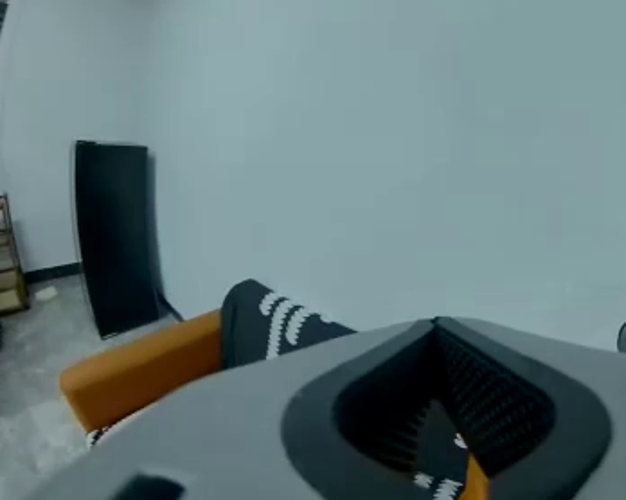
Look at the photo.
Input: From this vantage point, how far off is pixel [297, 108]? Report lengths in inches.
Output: Depth: 28.3 in.
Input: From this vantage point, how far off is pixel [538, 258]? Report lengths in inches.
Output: Depth: 15.6 in.
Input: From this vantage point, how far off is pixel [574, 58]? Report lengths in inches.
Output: Depth: 9.5 in.
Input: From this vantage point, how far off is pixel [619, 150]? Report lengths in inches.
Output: Depth: 9.4 in.
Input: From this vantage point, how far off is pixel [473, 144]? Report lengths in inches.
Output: Depth: 16.8 in.
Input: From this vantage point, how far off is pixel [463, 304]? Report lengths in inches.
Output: Depth: 21.0 in.
